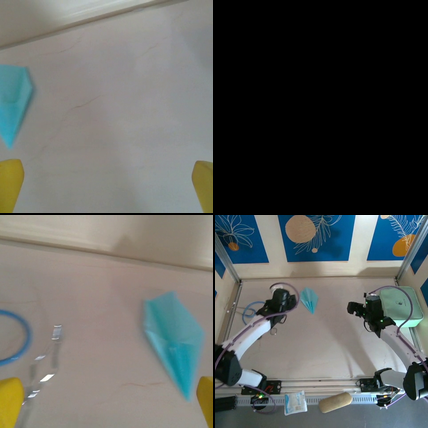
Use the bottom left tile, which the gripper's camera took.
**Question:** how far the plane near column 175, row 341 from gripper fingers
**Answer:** 269 millimeters

